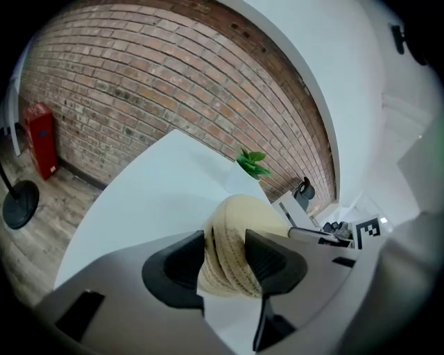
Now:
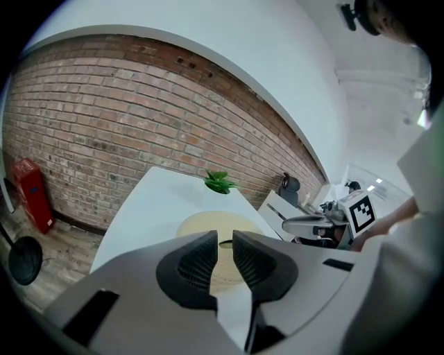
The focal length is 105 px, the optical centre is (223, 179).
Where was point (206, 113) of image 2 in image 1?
[249, 87]
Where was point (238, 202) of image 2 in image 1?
[260, 193]
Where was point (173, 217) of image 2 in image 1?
[192, 189]
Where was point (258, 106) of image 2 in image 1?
[303, 99]
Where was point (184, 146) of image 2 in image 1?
[215, 116]
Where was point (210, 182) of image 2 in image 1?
[244, 161]
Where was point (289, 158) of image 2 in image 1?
[314, 164]
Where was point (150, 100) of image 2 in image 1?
[192, 57]
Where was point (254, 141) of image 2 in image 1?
[289, 134]
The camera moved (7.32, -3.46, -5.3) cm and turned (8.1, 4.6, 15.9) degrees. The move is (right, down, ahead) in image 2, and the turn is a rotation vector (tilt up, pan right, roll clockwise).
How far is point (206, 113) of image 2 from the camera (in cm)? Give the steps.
In image 1: (249, 87)
Lens distortion: too large to triangulate
Depth by eye ≈ 55.5 cm
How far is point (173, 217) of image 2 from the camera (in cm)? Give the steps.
In image 1: (192, 189)
Lens distortion: too large to triangulate
Depth by eye ≈ 30.3 cm
